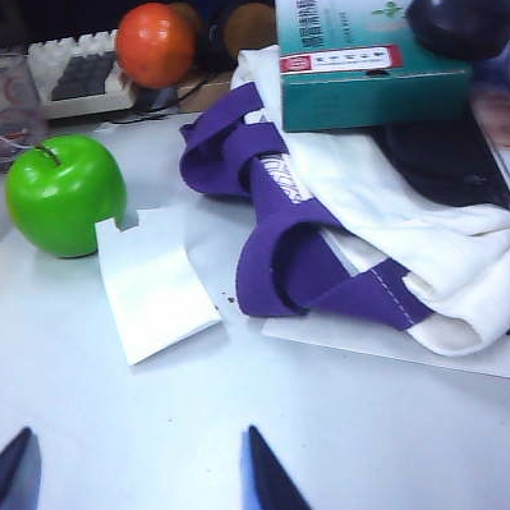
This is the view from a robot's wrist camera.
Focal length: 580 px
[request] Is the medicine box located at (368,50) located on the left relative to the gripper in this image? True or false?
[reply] False
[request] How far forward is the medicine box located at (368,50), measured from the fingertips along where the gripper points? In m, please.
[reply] 0.296
